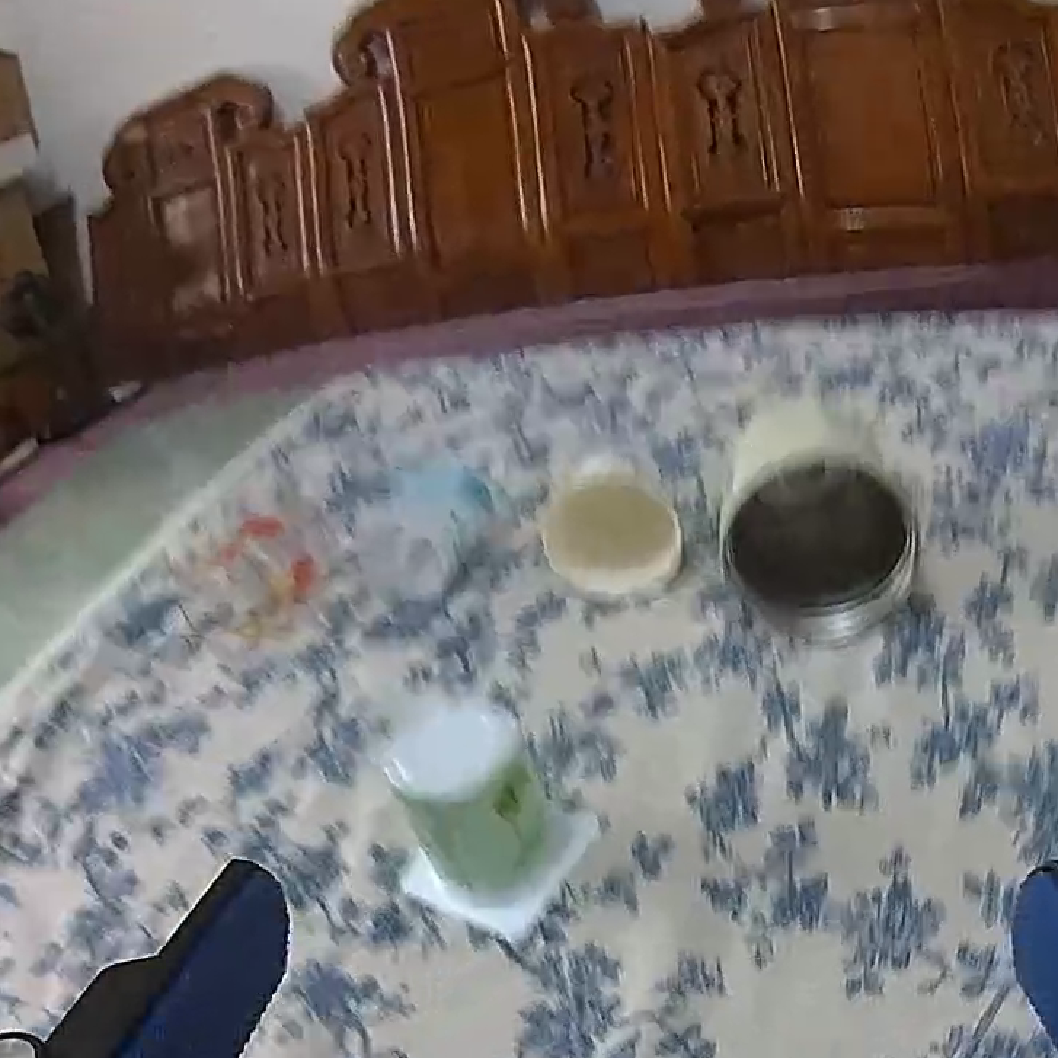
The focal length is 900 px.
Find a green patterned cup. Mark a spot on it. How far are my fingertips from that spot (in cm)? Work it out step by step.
Where the fingertips would meet: pixel (658, 870), depth ≈ 12.9 cm
Green patterned cup: pixel (456, 761), depth ≈ 29.8 cm
Ahead = object depth - fingertip depth = 29.8 - 12.9 = 16.9 cm
Right of the fingertips ≈ -6.7 cm
Down from the fingertips ≈ 1.1 cm
Distance = √(ahead² + right² + down²) = √(16.9² + (-6.7)² + 1.1²) = 18.2 cm
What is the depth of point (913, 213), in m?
1.279
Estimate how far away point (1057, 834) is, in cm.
29.8
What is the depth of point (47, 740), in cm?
46.0
